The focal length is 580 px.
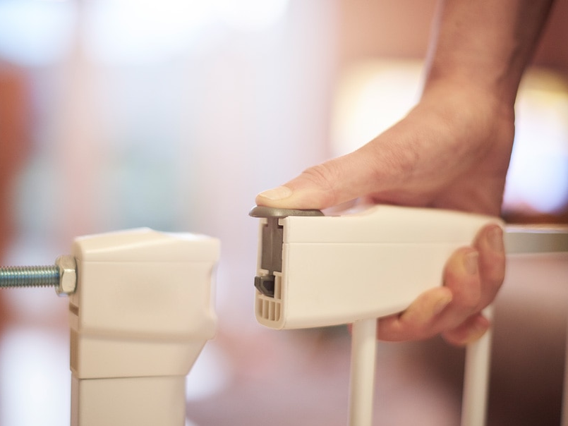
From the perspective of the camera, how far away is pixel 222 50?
227 centimetres

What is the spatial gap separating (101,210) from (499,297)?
4.68 ft

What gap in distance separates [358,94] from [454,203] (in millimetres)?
1747

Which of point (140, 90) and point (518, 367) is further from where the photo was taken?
point (140, 90)

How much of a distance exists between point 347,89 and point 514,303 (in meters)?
1.00

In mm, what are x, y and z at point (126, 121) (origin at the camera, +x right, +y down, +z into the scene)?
(-609, -354, 2228)

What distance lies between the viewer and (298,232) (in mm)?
323

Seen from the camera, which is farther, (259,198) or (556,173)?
(556,173)

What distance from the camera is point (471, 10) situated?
0.54 metres

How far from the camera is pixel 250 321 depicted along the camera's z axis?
2009mm

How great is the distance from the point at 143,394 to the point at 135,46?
2.03 m

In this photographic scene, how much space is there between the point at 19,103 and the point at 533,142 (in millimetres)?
1961

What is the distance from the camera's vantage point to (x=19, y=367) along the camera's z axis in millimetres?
1383

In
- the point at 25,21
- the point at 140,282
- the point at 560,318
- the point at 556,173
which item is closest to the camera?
the point at 140,282

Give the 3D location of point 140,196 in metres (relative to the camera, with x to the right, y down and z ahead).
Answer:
(-0.56, -0.07, 2.26)

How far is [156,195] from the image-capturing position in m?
2.29

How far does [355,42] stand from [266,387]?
1.43m

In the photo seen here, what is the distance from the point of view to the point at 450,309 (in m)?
0.47

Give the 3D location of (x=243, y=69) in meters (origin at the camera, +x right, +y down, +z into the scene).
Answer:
(-0.17, -0.58, 2.36)

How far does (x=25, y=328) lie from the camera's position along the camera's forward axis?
70.7 inches

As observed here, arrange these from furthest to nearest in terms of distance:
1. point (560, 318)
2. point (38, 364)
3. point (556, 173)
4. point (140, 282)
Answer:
point (556, 173)
point (560, 318)
point (38, 364)
point (140, 282)

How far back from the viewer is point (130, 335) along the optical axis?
337 millimetres

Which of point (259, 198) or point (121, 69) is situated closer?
point (259, 198)
